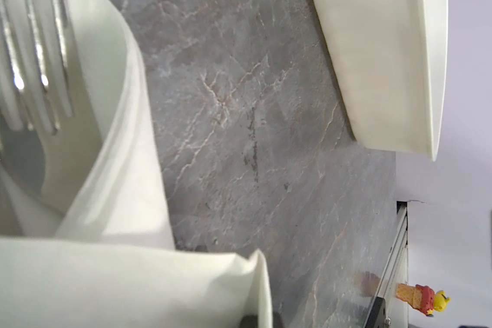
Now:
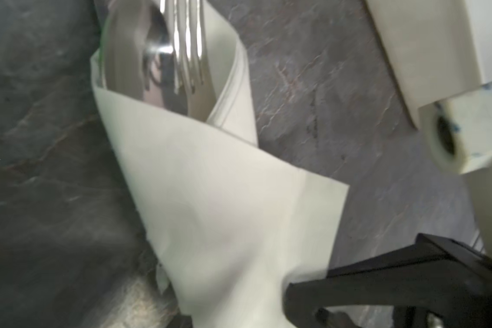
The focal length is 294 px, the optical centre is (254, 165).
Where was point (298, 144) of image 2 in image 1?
[232, 181]
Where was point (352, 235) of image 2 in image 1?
[295, 273]
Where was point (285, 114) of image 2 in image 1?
[215, 145]
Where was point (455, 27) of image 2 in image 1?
[409, 40]
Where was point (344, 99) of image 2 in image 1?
[288, 117]
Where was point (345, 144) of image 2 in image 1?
[288, 170]
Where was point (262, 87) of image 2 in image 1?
[181, 110]
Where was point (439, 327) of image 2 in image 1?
out of view
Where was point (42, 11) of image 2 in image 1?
out of view
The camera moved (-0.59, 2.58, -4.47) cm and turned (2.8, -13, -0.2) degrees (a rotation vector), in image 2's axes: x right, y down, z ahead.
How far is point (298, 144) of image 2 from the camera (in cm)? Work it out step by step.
In image 1: (232, 181)
Lens distortion: small
Without the rotation = (232, 181) rotated by (-2.8, 13, 0.2) degrees = (299, 196)
Shift in y = 196 - 144 = 52 px
Pixels from centre = 196 - 165 = 31 px
Depth = (focal length × move down - pixels from centre × move ahead) / shift = (294 × 2.58 - 31 × (-4.47)) / 52 = (758.52 - (-138.57)) / 52 = 897.09 / 52 = 17.3 cm
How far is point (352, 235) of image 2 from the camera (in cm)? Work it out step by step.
In image 1: (295, 273)
Lens distortion: small, but non-square pixels can throw off triangulation
Depth ≈ 22.1 cm
